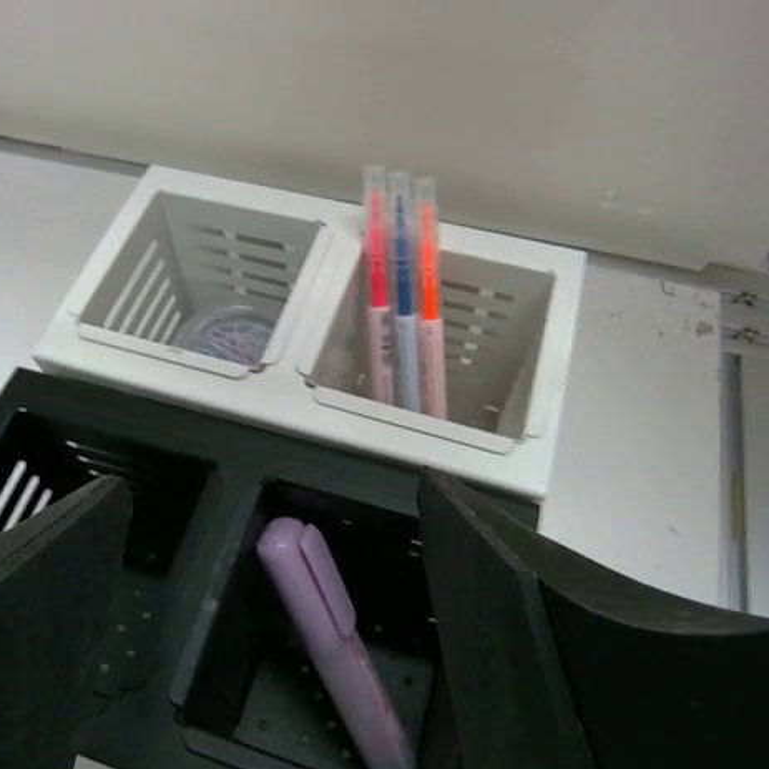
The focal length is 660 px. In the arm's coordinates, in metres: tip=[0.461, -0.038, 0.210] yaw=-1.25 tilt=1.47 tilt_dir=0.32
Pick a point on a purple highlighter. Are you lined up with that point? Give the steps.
Purple highlighter: pixel (294, 552)
Going straight down, the gripper lands at: (285, 581)
Gap right in the image ≈ 0.003 m
Gap up in the image ≈ 0.008 m
Image right, in the arm's axes = (cos(yaw), sin(yaw)) = (cos(-1.25), sin(-1.25)) = (0.315, -0.949)
Image up, in the arm's axes = (-sin(yaw), cos(yaw)) = (0.949, 0.315)
Move = gap right × image right + gap up × image up = 0.003 × (0.315, -0.949) + 0.008 × (0.949, 0.315) = (0.009, 0.000) m
New position = tip + move = (0.461, -0.038) + (0.009, 0.000) = (0.470, -0.038) m
Distance to move = √(0.009² + 0.000²) = 0.009 m
Lined up (within 0.02 m)? 0.009 < 0.02, so yes
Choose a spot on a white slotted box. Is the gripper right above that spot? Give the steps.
White slotted box: pixel (198, 241)
Going straight down, the gripper lands at: (285, 581)
Gap right in the image ≈ -0.039 m
Gap up in the image ≈ 0.158 m
Image right, in the arm's axes = (cos(yaw), sin(yaw)) = (cos(-1.25), sin(-1.25)) = (0.315, -0.949)
Image up, in the arm's axes = (-sin(yaw), cos(yaw)) = (0.949, 0.315)
Move = gap right × image right + gap up × image up = -0.039 × (0.315, -0.949) + 0.158 × (0.949, 0.315) = (0.138, 0.087) m
New position = tip + move = (0.461, -0.038) + (0.138, 0.087) = (0.599, 0.049) m
Distance to move = √(0.138² + 0.087²) = 0.163 m
Lined up (within 0.02 m)? 0.163 ≥ 0.02, so no
